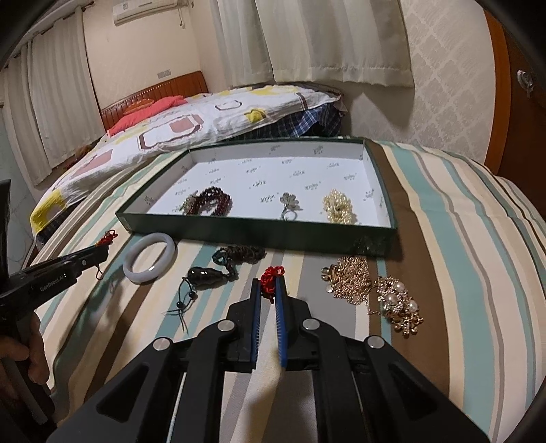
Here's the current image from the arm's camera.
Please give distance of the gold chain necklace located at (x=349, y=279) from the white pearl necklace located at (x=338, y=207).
7.8 cm.
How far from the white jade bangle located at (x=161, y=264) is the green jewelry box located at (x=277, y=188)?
17.1 cm.
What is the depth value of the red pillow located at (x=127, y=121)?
156.1 cm.
